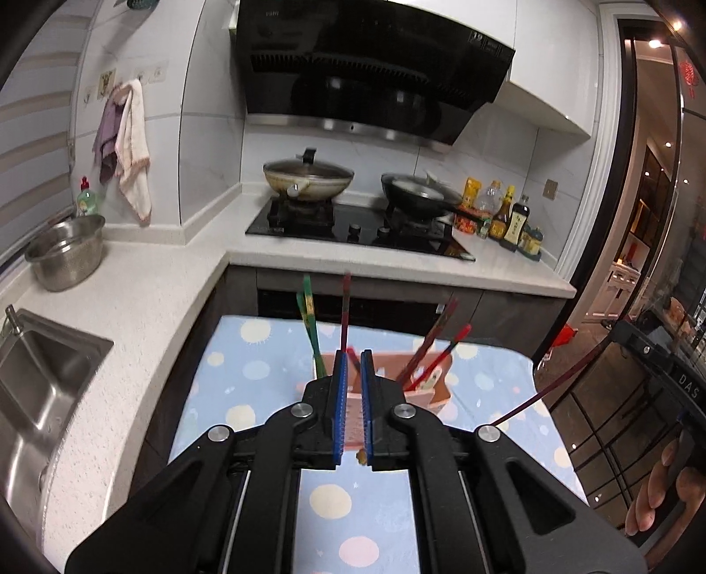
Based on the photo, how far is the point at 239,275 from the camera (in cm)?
70.8

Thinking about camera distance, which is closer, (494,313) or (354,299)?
(354,299)

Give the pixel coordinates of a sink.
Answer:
[35, 380]

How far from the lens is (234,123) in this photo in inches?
33.21

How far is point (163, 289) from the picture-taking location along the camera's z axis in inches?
18.40

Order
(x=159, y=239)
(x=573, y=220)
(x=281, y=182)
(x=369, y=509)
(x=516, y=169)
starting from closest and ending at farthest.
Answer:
(x=369, y=509)
(x=159, y=239)
(x=281, y=182)
(x=573, y=220)
(x=516, y=169)

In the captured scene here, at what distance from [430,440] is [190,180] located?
803 mm

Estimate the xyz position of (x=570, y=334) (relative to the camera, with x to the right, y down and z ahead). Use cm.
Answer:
(128.8, 28.2, 121.7)

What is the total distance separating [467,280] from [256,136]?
1024 millimetres

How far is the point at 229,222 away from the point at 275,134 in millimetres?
491

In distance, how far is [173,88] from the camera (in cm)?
41.4

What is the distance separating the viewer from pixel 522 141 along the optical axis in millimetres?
1083

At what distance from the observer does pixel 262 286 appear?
73.8 cm

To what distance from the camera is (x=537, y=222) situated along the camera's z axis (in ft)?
3.69

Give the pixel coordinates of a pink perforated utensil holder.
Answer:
[435,395]

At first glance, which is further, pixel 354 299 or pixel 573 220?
pixel 573 220

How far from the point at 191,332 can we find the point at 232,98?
32.54 inches

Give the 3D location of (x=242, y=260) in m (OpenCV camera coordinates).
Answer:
(-0.292, -0.068, 0.675)

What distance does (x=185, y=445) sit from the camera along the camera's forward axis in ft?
0.92

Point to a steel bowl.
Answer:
[66, 256]

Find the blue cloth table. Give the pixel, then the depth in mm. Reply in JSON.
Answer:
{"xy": [247, 371], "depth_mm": 422}
